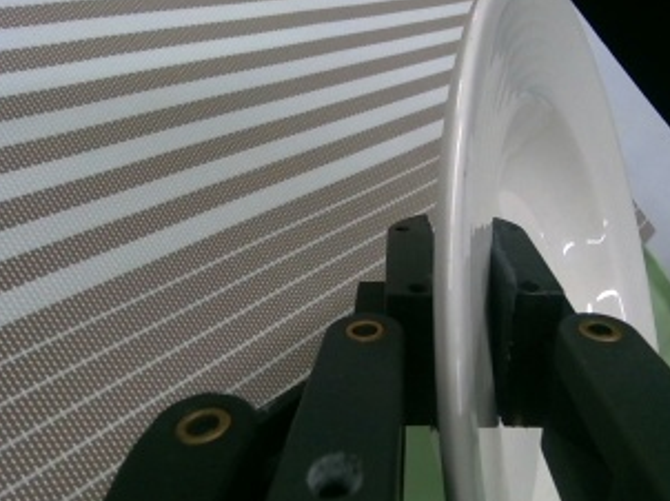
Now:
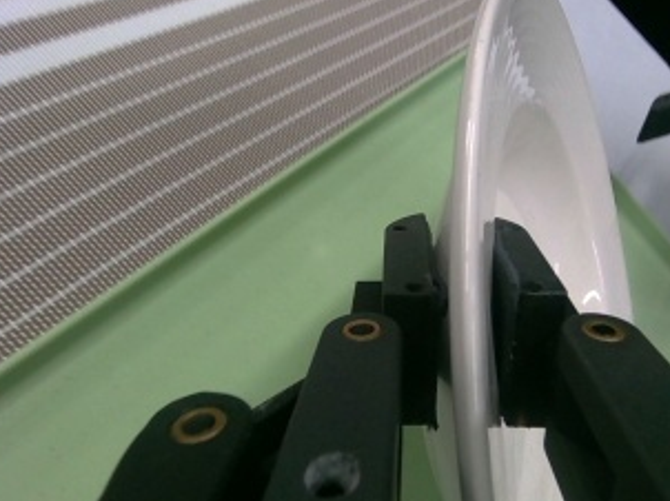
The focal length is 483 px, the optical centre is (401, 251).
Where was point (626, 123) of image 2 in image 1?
out of view
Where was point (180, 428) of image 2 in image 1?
on the gripper
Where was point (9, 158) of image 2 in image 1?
[270, 267]
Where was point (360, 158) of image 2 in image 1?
hidden
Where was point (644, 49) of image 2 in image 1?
out of view
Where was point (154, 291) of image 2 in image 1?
hidden
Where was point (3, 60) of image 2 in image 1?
[267, 191]
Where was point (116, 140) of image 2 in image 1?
[334, 256]
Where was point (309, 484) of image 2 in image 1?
on the gripper
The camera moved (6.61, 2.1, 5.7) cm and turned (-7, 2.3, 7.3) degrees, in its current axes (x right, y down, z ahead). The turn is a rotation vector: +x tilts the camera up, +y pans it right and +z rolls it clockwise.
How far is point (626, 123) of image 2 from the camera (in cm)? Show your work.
Match in image 1: out of view, so can't triangulate
Estimated depth ≈ 37.1 cm
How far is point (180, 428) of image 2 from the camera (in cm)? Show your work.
Match in image 1: it moves with the camera, so can't triangulate
Estimated depth ≈ 5.8 cm
